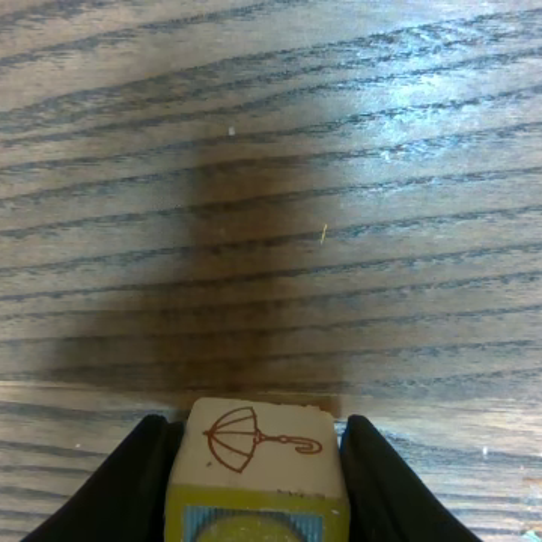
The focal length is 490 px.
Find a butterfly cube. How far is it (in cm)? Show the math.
Pixel: (256, 488)
Endpoints: (172, 469), (341, 469)
Apparent size = 341 - 172 = 169 px
Actual size: about 2.8 cm
Distance = focal length * actual size / apparent size = 490 * 2.8 / 169 = 8.1 cm
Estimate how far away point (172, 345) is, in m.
0.10
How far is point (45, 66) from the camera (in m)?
0.10
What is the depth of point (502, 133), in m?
0.09
